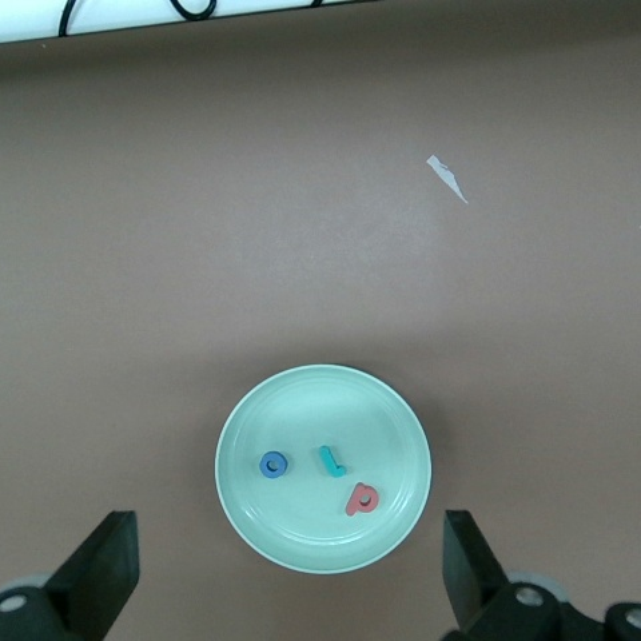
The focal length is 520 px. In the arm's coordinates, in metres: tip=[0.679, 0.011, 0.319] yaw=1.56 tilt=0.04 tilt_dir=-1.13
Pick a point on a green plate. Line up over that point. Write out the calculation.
Green plate: pixel (315, 520)
Spot straight below the gripper: (327, 355)
Offset right in the image ≈ -0.014 m
Offset up in the image ≈ -0.160 m
Image right, in the arm's axes = (cos(yaw), sin(yaw)) = (cos(1.56), sin(1.56)) = (0.011, 1.000)
Image up, in the arm's axes = (-sin(yaw), cos(yaw)) = (-1.000, 0.011)
Move = offset right × image right + offset up × image up = -0.014 × (0.011, 1.000) + (-0.160) × (-1.000, 0.011) = (0.160, -0.016) m
Target = tip + move = (0.679, 0.011) + (0.160, -0.016) = (0.839, -0.005) m
Length of the move = √(0.160² + (-0.016)²) = 0.161 m
Lined up before moving (within 0.02 m)? 0.161 ≥ 0.02, so no
